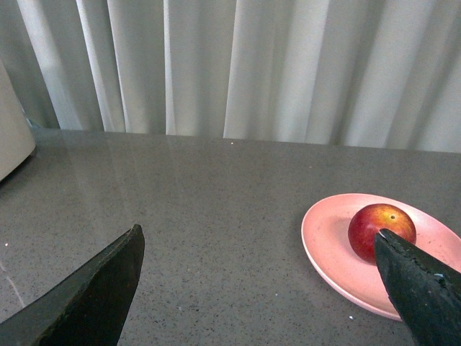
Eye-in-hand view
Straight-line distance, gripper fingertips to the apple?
Roughly 31.9 cm.
